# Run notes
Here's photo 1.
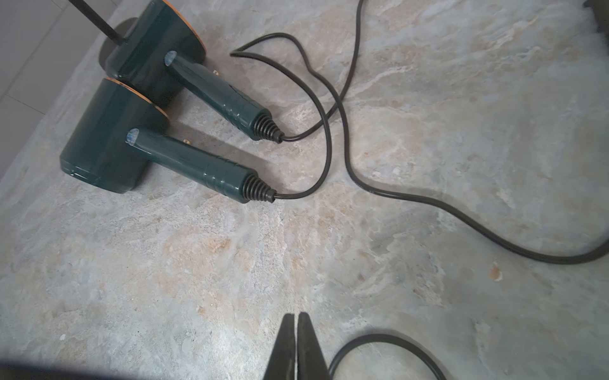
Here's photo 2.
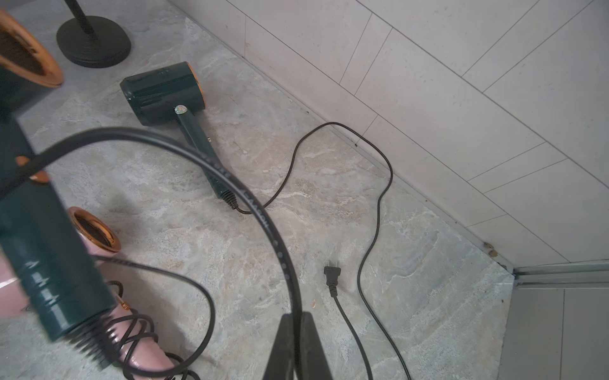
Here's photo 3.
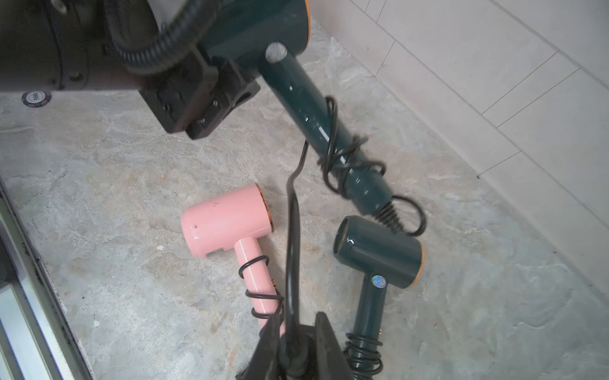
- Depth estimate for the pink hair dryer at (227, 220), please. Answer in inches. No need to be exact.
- 11 inches
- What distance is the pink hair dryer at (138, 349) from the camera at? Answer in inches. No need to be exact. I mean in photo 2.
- 10 inches
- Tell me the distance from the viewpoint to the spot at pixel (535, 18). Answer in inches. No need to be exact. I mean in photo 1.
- 7 inches
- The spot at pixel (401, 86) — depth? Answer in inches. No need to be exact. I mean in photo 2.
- 14 inches
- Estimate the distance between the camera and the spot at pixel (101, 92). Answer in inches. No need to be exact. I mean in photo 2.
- 16 inches
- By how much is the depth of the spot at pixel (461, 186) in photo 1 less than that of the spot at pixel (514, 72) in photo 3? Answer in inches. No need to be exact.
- 8 inches
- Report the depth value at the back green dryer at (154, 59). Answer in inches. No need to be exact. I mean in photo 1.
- 11 inches
